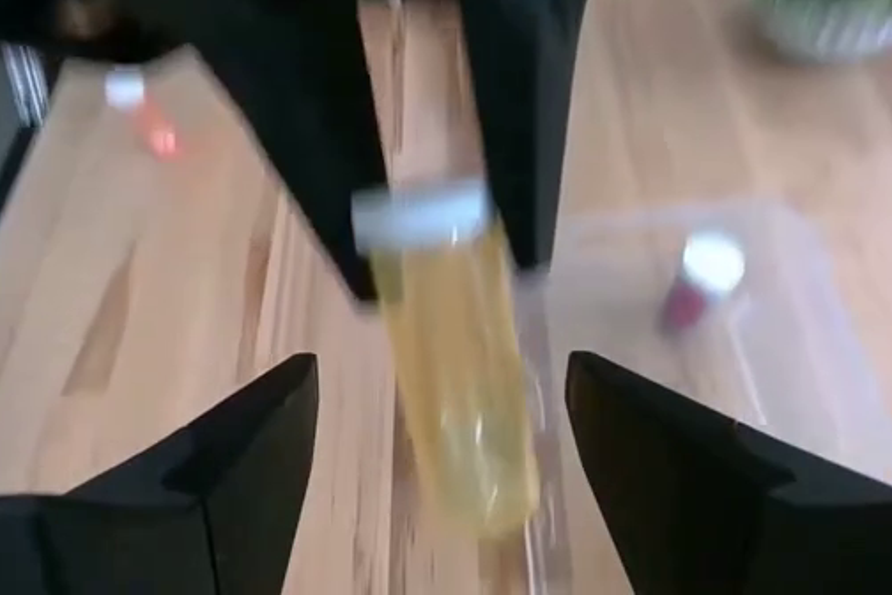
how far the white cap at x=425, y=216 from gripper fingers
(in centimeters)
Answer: 3.2
